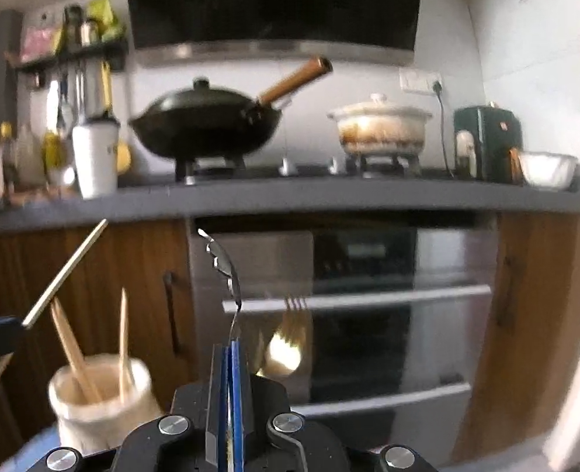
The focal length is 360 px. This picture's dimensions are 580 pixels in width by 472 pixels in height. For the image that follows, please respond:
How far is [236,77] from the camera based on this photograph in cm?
107.2

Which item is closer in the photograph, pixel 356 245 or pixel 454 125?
pixel 356 245

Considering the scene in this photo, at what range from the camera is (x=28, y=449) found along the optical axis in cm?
28.6

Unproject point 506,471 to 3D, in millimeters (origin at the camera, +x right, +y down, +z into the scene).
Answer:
(699, 671, 771)

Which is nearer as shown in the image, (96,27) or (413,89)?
(96,27)

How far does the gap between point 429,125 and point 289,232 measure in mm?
851

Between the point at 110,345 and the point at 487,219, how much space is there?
0.77 meters

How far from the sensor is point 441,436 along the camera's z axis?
2.320 ft

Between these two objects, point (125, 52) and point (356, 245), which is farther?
point (125, 52)

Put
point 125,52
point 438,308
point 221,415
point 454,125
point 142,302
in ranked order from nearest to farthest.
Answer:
point 221,415 → point 142,302 → point 438,308 → point 125,52 → point 454,125

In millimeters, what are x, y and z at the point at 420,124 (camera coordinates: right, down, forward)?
(326, -272, 815)

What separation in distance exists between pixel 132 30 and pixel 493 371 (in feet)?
4.36

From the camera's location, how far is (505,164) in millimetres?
990

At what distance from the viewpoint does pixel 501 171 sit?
994mm

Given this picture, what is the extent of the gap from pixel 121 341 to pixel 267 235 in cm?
34.3

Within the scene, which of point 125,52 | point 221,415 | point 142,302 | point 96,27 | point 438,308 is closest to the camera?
point 221,415

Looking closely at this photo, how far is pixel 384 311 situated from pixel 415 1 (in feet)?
3.15

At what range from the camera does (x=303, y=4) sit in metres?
0.93

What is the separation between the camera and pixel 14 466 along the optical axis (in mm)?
250

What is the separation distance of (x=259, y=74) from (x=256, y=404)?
3.754 ft

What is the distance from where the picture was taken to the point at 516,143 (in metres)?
0.99

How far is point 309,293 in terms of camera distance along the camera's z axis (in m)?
0.60

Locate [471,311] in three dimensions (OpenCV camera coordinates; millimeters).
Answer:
(373, 142, 653)
